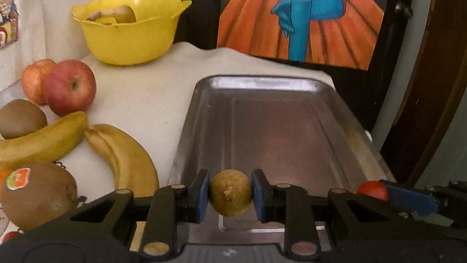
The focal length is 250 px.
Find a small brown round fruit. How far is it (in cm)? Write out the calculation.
Position in the image: (229, 186)
Edge pixels: (230, 169), (230, 216)
Span in pixels = 216 - 169 = 47 px
Physical span ~ 2.5 cm
Depth = focal length * physical span / span in pixels = 250 * 2.5 / 47 = 13.3 cm
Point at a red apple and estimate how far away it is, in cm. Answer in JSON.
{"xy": [71, 85], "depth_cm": 25.2}
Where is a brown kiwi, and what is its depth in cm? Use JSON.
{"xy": [44, 192], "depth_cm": 12.8}
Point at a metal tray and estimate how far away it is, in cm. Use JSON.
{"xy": [293, 129], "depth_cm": 29.7}
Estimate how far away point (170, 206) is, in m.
0.084
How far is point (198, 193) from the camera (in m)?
0.106
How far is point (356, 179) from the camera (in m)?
0.222
